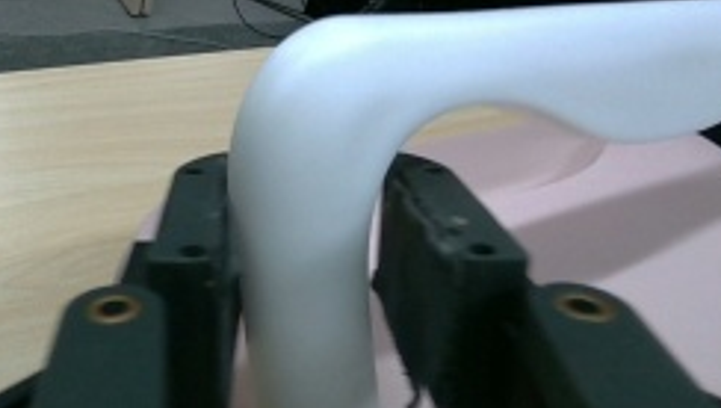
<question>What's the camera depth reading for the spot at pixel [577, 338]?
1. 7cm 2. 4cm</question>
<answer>1</answer>
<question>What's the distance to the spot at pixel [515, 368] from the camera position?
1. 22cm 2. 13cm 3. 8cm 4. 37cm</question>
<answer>3</answer>
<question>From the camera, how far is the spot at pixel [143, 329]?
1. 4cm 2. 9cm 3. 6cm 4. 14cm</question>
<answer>3</answer>
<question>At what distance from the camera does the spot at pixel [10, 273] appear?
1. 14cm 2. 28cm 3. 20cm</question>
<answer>2</answer>
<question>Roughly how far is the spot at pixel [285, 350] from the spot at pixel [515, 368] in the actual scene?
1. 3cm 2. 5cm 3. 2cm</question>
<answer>1</answer>
